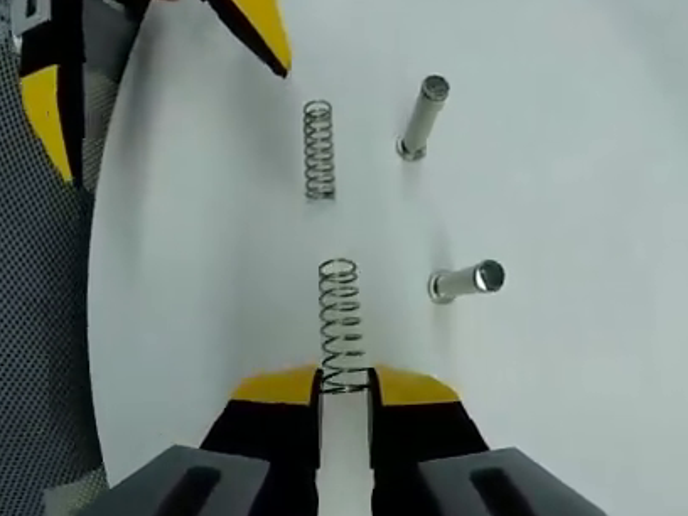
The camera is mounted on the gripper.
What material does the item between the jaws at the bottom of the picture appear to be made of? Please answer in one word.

Metal

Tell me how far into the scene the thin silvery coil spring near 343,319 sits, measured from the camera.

around 171 millimetres

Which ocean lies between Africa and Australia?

The Indian Ocean

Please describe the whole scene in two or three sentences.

A white surface with a curved edge holds two coil springs and two silvery cylindrical pins with flanged ends. Yellow and black jaws reach in from the bottom around the end of the lower spring, while similar yellow and black tips are visible at the upper left. A dark mesh-like material lies beyond the surface on the left.

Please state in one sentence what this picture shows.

The picture shows two coil springs and two short silvery pins on a white surface, with yellow and black gripper jaws at the end of one spring.

